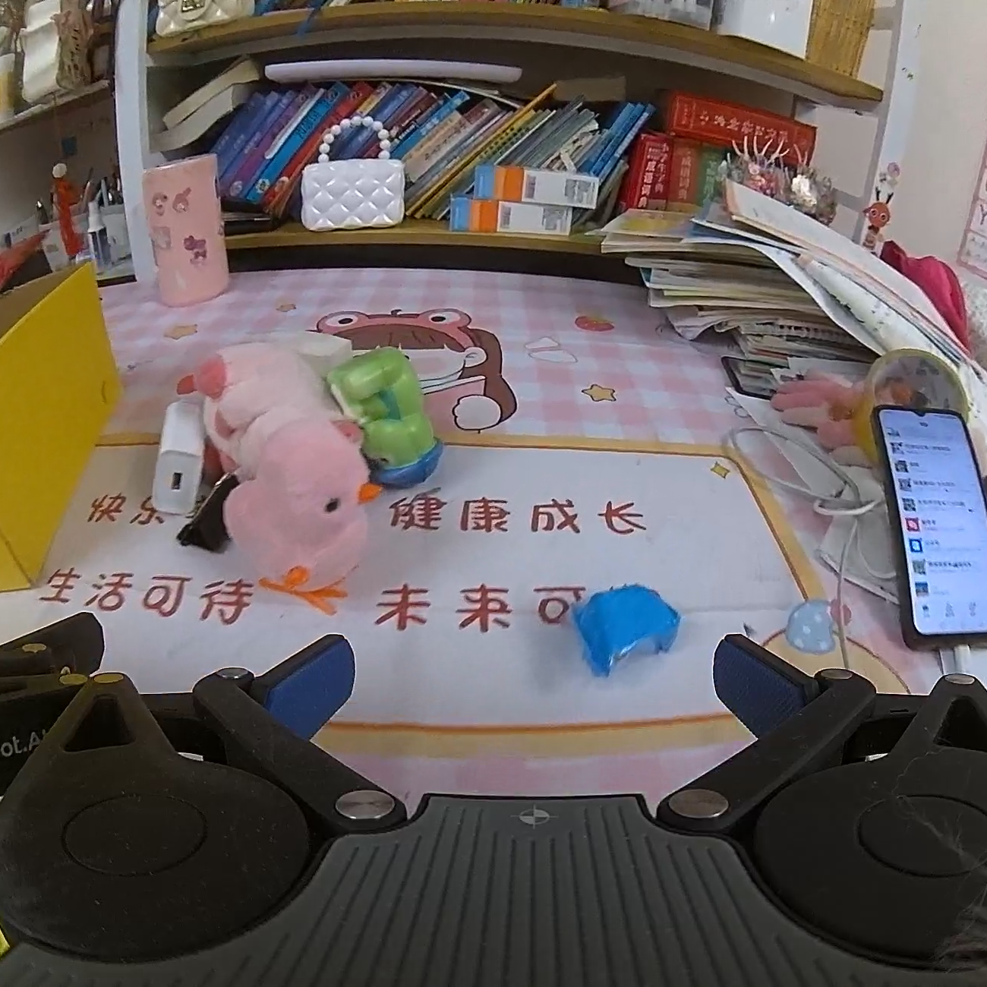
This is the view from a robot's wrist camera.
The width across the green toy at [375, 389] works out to 0.035 meters.
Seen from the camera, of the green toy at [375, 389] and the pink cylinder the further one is the pink cylinder.
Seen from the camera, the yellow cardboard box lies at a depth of 0.270 meters.
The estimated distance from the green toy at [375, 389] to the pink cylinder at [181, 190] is 0.420 meters.
